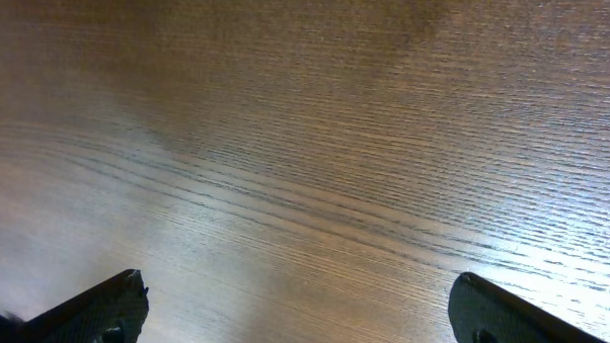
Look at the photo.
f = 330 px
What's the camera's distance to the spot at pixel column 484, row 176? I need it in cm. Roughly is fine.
15 centimeters
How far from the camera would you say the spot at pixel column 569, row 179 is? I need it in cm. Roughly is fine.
14 centimeters
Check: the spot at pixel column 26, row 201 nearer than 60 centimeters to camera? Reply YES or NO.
YES
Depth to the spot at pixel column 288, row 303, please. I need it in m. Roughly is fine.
0.24 meters
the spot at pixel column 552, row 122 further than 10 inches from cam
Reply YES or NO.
NO
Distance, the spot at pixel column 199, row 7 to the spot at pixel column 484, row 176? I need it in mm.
164 millimeters
